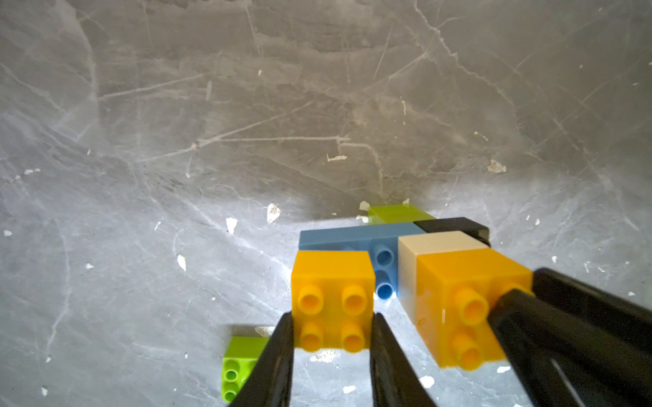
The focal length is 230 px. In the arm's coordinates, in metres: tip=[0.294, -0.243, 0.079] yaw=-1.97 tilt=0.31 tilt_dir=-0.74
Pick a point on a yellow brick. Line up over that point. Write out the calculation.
Yellow brick: pixel (333, 277)
Where the gripper would land: (328, 326)
Offset right in the picture ≈ 0.002 m
Offset up in the picture ≈ 0.025 m
Picture right, in the arm's axes = (cos(yaw), sin(yaw)) = (cos(-1.97), sin(-1.97)) = (-0.389, -0.921)
Picture up, in the arm's axes = (-sin(yaw), cos(yaw)) = (0.921, -0.389)
Move = offset right · picture right + offset up · picture up = 0.002 · (-0.389, -0.921) + 0.025 · (0.921, -0.389) = (0.022, -0.012) m
Target = tip + move = (0.294, -0.243) + (0.022, -0.012) = (0.316, -0.255) m
Distance to move = √(0.022² + (-0.012)²) = 0.025 m
Lined up before moving (within 0.02 m)? 0.025 ≥ 0.02, so no
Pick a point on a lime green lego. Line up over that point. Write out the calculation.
Lime green lego: pixel (245, 348)
Where the gripper would land: (328, 326)
Offset right in the picture ≈ -0.054 m
Offset up in the picture ≈ -0.063 m
Picture right, in the arm's axes = (cos(yaw), sin(yaw)) = (cos(-1.97), sin(-1.97)) = (-0.389, -0.921)
Picture up, in the arm's axes = (-sin(yaw), cos(yaw)) = (0.921, -0.389)
Move = offset right · picture right + offset up · picture up = -0.054 · (-0.389, -0.921) + (-0.063) · (0.921, -0.389) = (-0.037, 0.074) m
Target = tip + move = (0.294, -0.243) + (-0.037, 0.074) = (0.257, -0.169) m
Distance to move = √((-0.037)² + 0.074²) = 0.083 m
Lined up before moving (within 0.02 m)? 0.083 ≥ 0.02, so no
